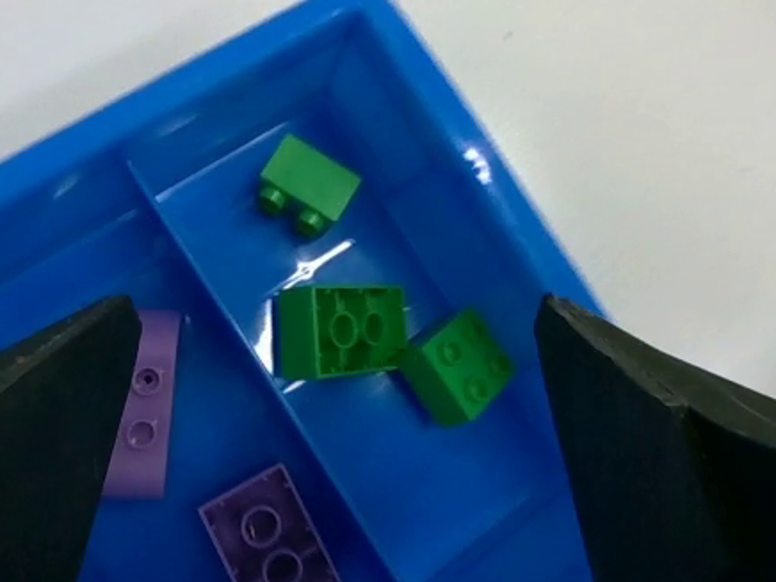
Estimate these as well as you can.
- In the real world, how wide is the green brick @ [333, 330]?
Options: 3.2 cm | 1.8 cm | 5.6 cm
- 3.2 cm
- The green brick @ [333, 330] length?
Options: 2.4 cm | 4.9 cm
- 4.9 cm
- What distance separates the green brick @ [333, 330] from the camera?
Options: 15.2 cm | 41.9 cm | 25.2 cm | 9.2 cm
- 25.2 cm
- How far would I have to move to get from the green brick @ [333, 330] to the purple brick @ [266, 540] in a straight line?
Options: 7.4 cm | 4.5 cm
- 7.4 cm
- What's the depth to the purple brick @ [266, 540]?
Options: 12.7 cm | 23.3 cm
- 23.3 cm
